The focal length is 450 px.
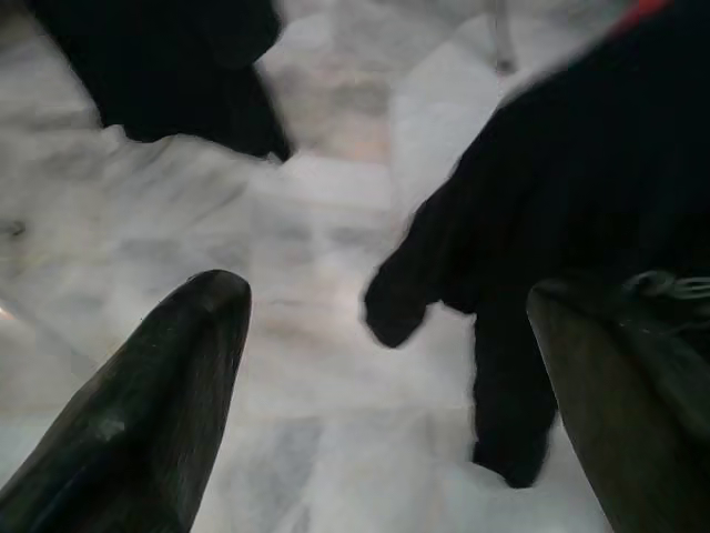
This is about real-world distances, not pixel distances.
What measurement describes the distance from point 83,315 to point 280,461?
0.47 meters

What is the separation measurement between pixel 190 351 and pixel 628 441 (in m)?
0.07

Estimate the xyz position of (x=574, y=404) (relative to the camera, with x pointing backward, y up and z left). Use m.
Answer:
(-0.083, -0.026, -0.039)

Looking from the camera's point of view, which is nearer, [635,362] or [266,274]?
[635,362]

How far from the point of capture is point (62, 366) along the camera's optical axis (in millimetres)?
799

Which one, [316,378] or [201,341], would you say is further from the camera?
[316,378]

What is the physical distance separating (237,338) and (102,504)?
0.04 metres

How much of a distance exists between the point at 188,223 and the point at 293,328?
12.53 inches

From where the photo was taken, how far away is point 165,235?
89.9cm

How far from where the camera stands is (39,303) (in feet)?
2.79

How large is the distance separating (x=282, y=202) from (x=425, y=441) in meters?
0.53

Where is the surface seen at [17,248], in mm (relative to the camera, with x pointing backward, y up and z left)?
(-906, 36, 703)

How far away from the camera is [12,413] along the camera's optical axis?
77.5cm

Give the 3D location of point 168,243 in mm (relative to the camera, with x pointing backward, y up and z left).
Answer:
(-891, 44, 386)

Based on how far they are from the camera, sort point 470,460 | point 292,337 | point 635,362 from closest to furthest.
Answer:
1. point 635,362
2. point 470,460
3. point 292,337

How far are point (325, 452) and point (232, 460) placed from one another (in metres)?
0.15

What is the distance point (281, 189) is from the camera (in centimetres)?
93.6

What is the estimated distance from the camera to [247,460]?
711 millimetres

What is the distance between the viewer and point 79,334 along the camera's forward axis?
32.30 inches

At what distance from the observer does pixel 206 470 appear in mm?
76

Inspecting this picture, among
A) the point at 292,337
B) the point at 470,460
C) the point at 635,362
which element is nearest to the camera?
the point at 635,362

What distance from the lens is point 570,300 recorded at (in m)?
0.09
